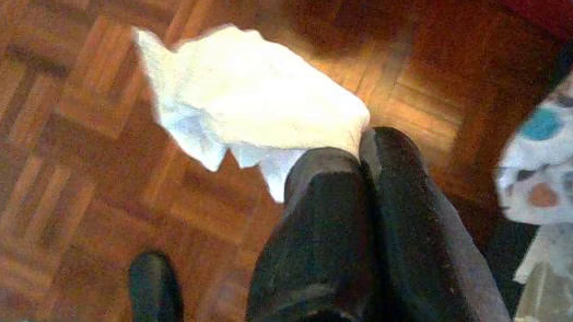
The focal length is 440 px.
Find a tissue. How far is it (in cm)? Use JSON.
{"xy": [247, 102], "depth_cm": 11.5}
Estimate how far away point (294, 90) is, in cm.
11.6
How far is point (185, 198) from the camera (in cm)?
68.5
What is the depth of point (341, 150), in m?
0.092
